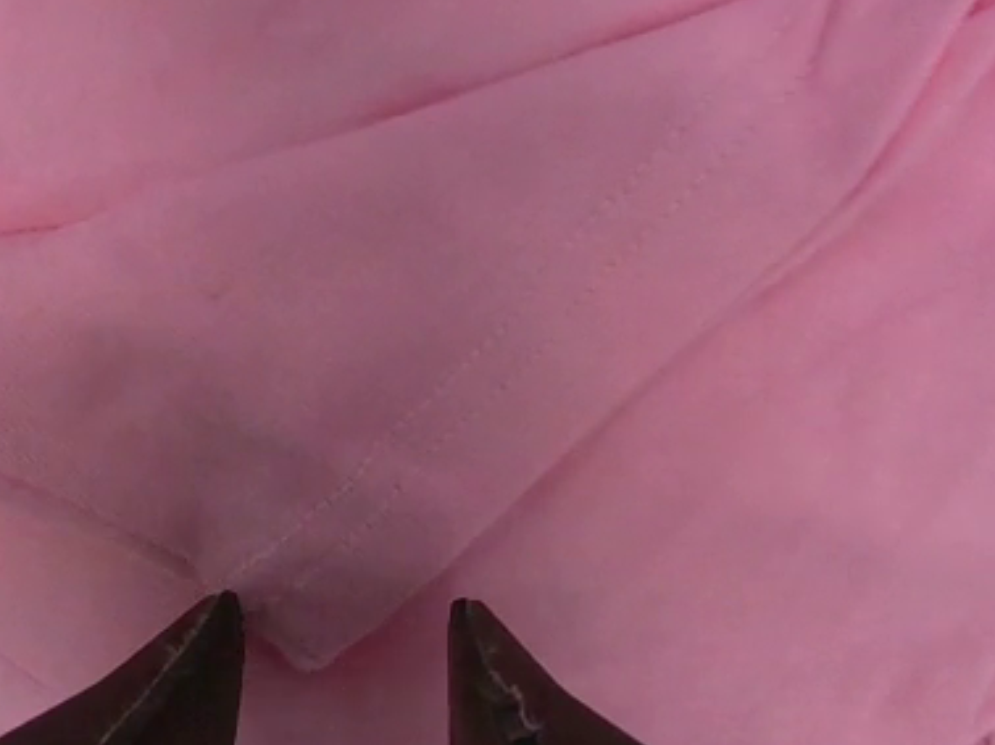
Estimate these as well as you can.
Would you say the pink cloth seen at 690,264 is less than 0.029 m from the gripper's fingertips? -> No.
